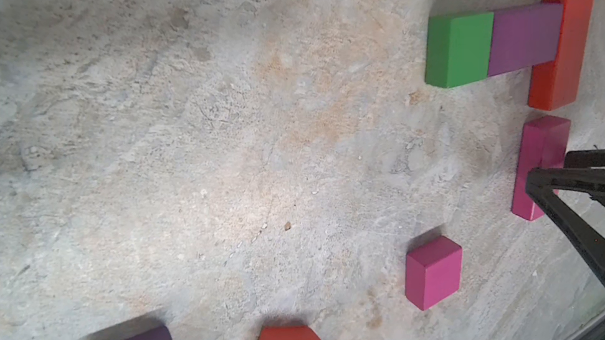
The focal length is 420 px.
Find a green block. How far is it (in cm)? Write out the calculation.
Pixel: (458, 37)
Opposite edges: (427, 47), (490, 51)
Apparent span = sqrt((490 - 427)**2 + (51 - 47)**2) = 63 px
Physical span ~ 3.1 cm
Depth = focal length * physical span / apparent span = 420 * 3.1 / 63 = 20.7 cm
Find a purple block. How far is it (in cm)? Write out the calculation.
Pixel: (525, 39)
Opposite edges: (519, 7), (529, 66)
Apparent span = sqrt((529 - 519)**2 + (66 - 7)**2) = 60 px
Physical span ~ 3.1 cm
Depth = focal length * physical span / apparent span = 420 * 3.1 / 60 = 21.7 cm
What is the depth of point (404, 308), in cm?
25.1
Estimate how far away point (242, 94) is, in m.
0.16
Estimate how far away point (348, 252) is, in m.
0.21
